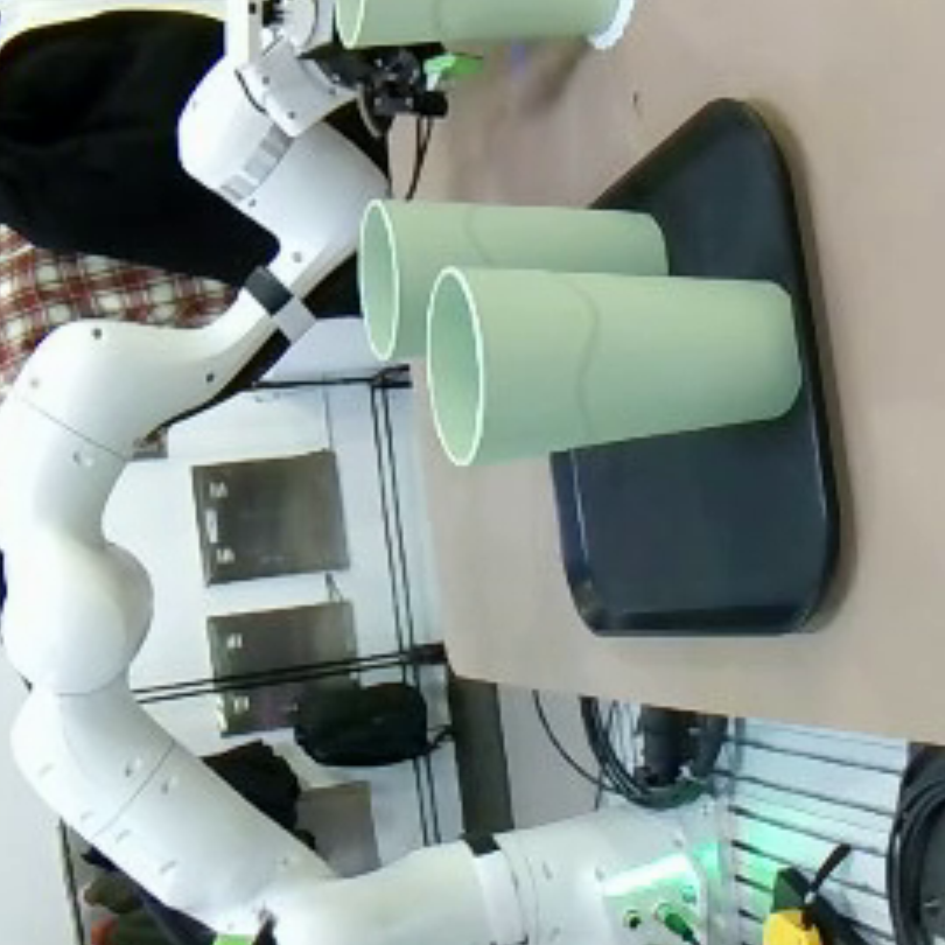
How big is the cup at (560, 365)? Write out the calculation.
Actual size ≈ 17.1 cm
Endpoints: (428, 365), (799, 365)
Size in the image = 799 − 428 = 371 px
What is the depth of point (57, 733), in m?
0.931
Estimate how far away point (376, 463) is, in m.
4.586
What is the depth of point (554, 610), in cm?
93.7
